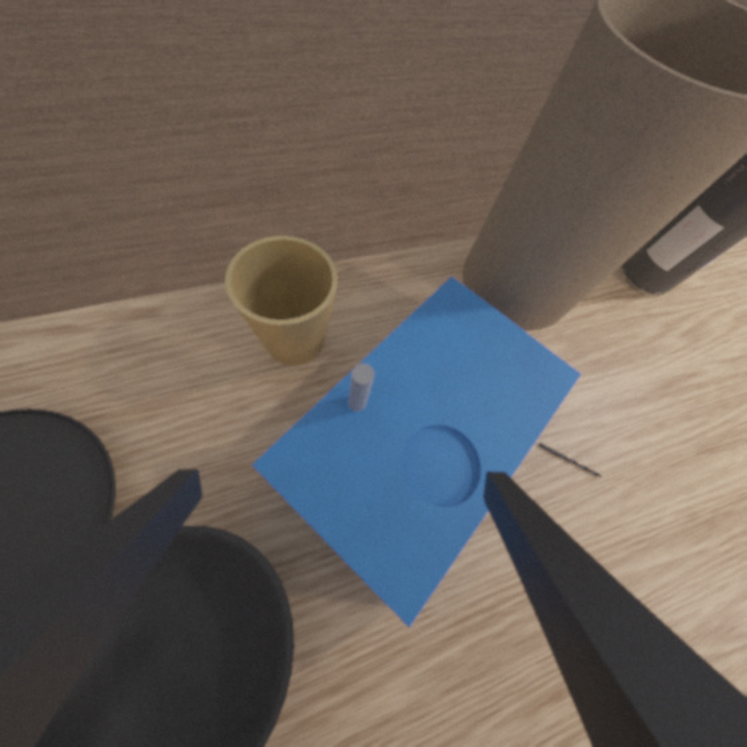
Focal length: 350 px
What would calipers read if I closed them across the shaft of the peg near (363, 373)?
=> about 0.4 in
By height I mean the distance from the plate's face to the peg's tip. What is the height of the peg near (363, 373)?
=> about 1.8 in
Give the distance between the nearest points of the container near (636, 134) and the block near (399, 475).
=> about 1.2 in
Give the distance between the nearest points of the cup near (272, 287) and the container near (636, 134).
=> about 5.1 in
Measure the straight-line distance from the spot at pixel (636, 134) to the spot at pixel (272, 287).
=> about 8.7 in
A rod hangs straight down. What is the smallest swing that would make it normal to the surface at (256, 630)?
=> about 27 degrees
